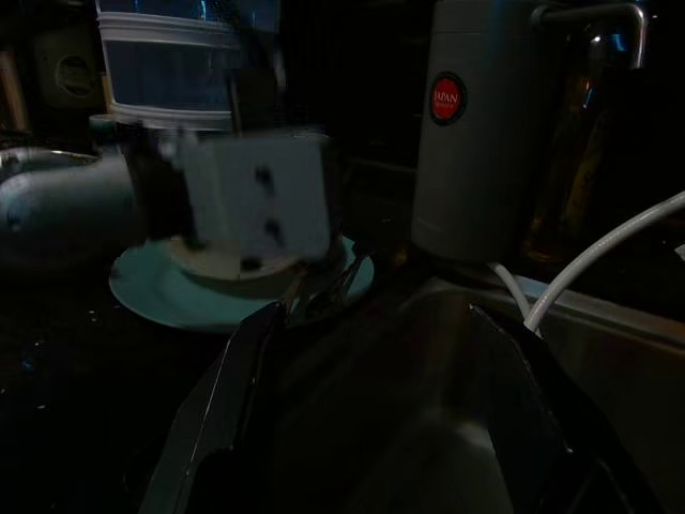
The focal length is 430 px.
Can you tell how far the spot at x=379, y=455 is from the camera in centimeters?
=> 43.3 cm
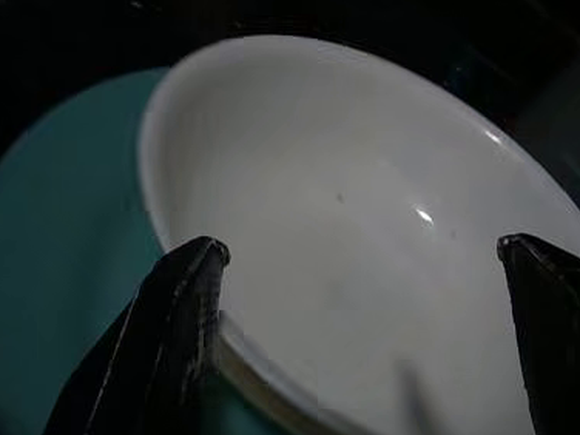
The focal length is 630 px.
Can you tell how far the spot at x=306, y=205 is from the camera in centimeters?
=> 21.7 cm
